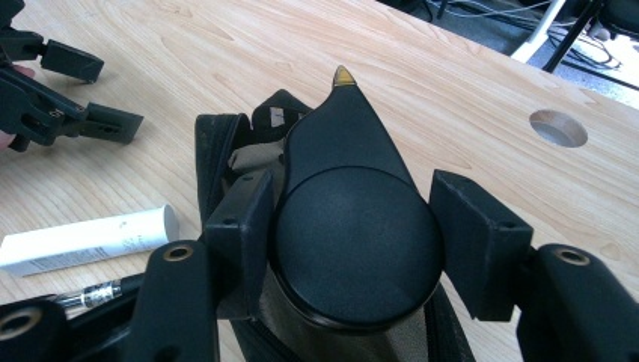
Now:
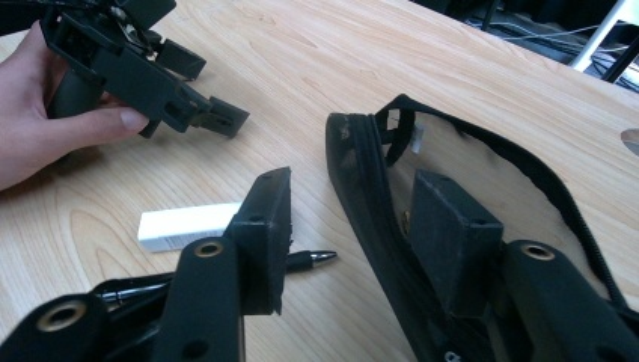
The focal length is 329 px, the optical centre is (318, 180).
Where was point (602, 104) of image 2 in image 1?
[516, 86]
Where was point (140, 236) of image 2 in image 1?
[1, 261]
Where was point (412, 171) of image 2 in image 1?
hidden
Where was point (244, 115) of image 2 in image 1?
[136, 119]
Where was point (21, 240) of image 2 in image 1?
out of view
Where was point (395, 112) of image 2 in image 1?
[278, 111]
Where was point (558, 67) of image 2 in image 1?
[479, 49]
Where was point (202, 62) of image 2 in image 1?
[99, 63]
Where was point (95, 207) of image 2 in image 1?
out of view
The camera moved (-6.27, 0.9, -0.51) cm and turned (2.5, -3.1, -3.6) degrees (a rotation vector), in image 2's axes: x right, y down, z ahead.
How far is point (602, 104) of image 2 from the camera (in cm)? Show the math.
Same point in image 1: (516, 86)
Lens distortion: small
Corrected for the turn = (516, 86) rotated by (-2.5, 3.1, 3.6) degrees = (544, 112)
Parallax in x = 544 - 602 = -58 px
Pixels from centre = 544 - 318 = 226 px
Depth = (focal length * move right - pixels from centre * move ahead) / parallax = (329 * (-6.27) - 226 * (-0.51)) / (-58) = (-2062.83 - (-115.26)) / (-58) = -1947.57 / (-58) = 33.6 cm
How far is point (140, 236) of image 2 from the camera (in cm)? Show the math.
Same point in image 1: (1, 261)
Lens distortion: small
Corrected for the turn = (1, 261) rotated by (-2.5, 3.1, 3.6) degrees = (26, 253)
Parallax in x = 26 - 140 = -114 px
Pixels from centre = 26 - 318 = -292 px
Depth = (focal length * move right - pixels from centre * move ahead) / parallax = (329 * (-6.27) - (-292) * (-0.51)) / (-114) = (-2062.83 - 148.92) / (-114) = -2211.75 / (-114) = 19.4 cm
